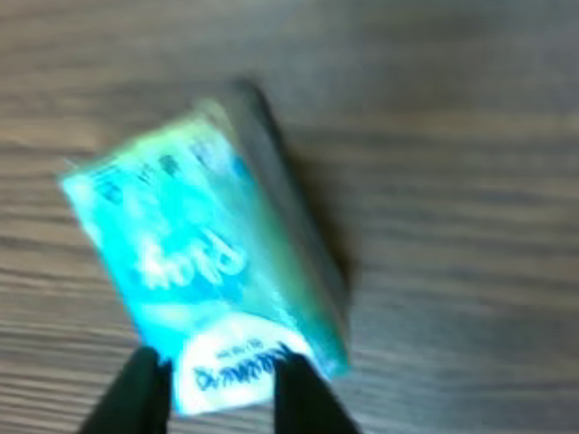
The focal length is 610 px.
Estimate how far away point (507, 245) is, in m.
0.157
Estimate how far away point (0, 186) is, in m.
0.188
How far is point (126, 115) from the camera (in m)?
0.172
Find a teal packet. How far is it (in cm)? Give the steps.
Position in the image: (191, 210)
Opposite edges: (127, 310), (309, 218)
Span in the image = √((309 - 127)² + (310 - 218)²) = 204 px
True span ≈ 5.2 cm
Depth = focal length · true span / span in the image = 610 · 5.2 / 204 = 15.5 cm
